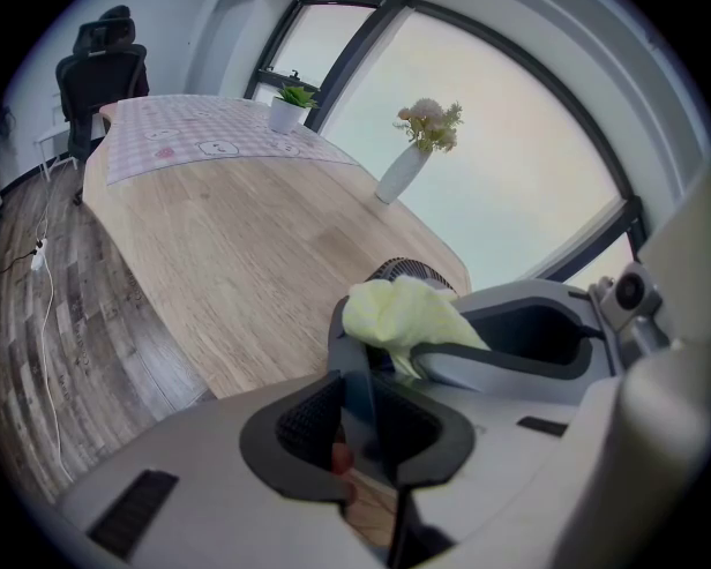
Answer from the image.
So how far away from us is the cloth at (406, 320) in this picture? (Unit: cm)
roughly 6.6 cm
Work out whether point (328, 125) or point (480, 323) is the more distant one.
point (328, 125)
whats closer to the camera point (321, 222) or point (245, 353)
point (245, 353)
